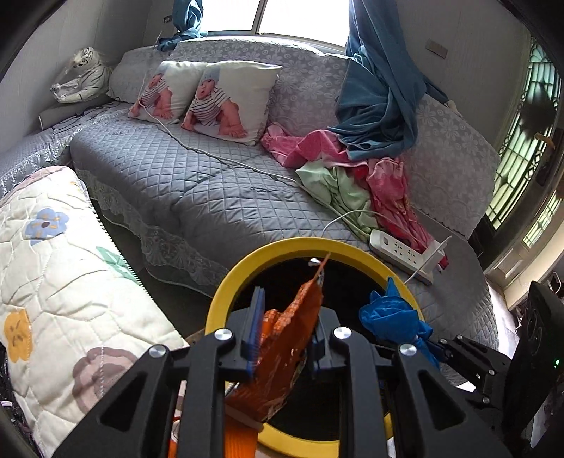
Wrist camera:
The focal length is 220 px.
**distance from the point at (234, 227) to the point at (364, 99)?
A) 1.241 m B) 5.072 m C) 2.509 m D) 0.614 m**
D)

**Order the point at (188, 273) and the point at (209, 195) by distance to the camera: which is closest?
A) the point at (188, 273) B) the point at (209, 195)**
B)

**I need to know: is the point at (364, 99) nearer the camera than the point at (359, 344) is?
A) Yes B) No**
B)

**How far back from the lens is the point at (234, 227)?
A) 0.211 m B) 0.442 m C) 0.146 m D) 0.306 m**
B)

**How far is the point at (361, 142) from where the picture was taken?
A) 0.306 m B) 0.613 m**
B)

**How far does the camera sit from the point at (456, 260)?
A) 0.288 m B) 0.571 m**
B)

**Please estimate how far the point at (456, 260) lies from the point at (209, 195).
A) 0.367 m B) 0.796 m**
B)

